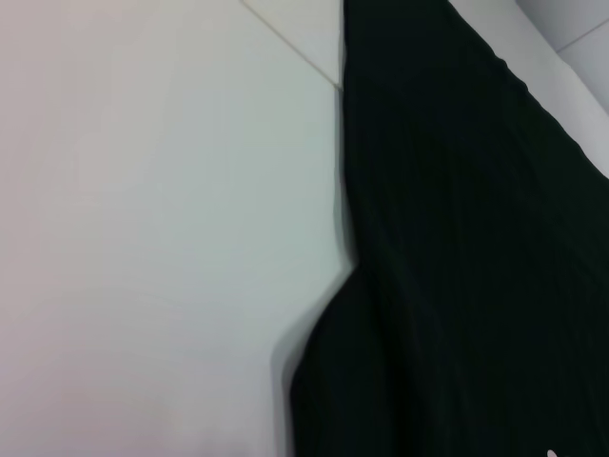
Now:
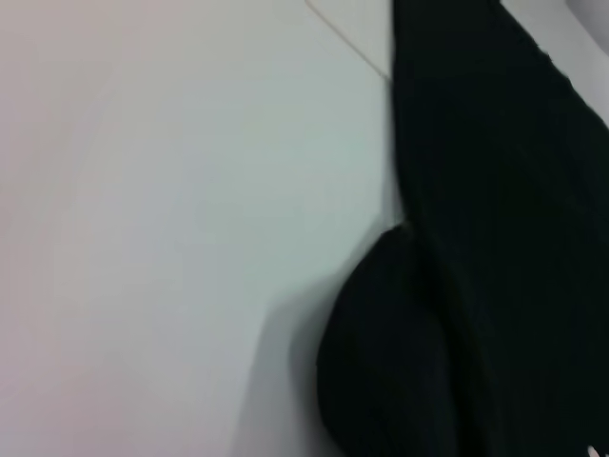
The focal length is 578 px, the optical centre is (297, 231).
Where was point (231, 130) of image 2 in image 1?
[165, 139]
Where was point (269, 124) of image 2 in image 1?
[208, 132]
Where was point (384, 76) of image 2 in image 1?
[335, 85]
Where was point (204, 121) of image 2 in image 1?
[133, 130]
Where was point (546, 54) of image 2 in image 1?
[501, 58]
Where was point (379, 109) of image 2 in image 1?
[328, 115]
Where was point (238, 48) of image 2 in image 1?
[173, 53]
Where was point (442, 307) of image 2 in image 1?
[394, 318]
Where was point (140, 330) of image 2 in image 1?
[55, 360]
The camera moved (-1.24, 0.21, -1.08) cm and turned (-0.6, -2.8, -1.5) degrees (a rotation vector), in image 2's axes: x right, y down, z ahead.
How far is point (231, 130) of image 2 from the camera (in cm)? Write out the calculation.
Same point in image 1: (165, 139)
Lens distortion: small
Corrected for the turn = (165, 139) rotated by (0.6, 2.8, 1.5) degrees = (197, 131)
Shift in x = 197 - 231 = -34 px
Pixels from centre = 197 - 297 = -100 px
Depth = (focal length * move right - pixels from centre * move ahead) / shift = (578 * (-1.24) - (-100) * (-1.08)) / (-34) = (-716.72 - 108) / (-34) = -824.72 / (-34) = 24.3 cm
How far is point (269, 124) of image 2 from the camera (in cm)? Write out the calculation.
Same point in image 1: (208, 132)
Lens distortion: small
Corrected for the turn = (208, 132) rotated by (0.6, 2.8, 1.5) degrees = (239, 124)
Shift in x = 239 - 269 = -30 px
Pixels from centre = 239 - 297 = -58 px
Depth = (focal length * move right - pixels from centre * move ahead) / shift = (578 * (-1.24) - (-58) * (-1.08)) / (-30) = (-716.72 - 62.64) / (-30) = -779.36 / (-30) = 26.0 cm
